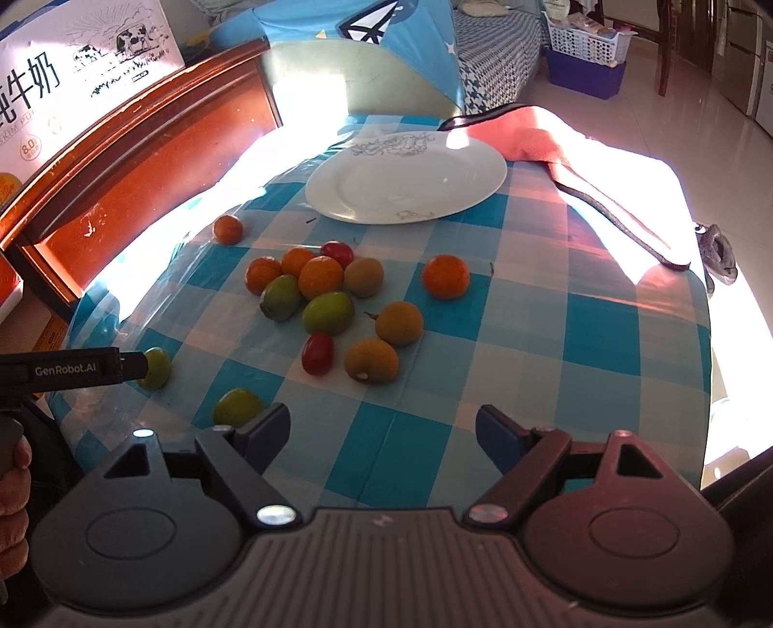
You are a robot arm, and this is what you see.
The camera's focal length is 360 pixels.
Left/right direction to push the towel at [526, 135] to the jujubes at [328, 313]: left.
To reach the cabinet at [145, 164], the longans at [371, 361] would have to move horizontally in the image, toward the left.
To place the cherry tomatoes at [317, 353] at the mandarins at [446, 276], the robot would have to move it horizontally to the right in the image.
the on-screen vertical direction for getting the towel at [526, 135] to the longans at [371, 361] is down
